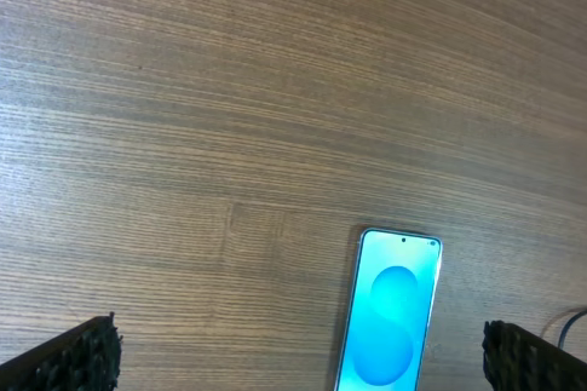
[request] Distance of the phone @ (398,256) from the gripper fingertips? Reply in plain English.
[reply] Something like 22.0 cm.
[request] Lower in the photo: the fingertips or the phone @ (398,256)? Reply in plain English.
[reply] The fingertips are lower in the photo.
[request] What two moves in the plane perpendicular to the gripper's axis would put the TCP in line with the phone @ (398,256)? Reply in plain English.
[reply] The gripper should go 6.9 cm right and 9.9 cm down.
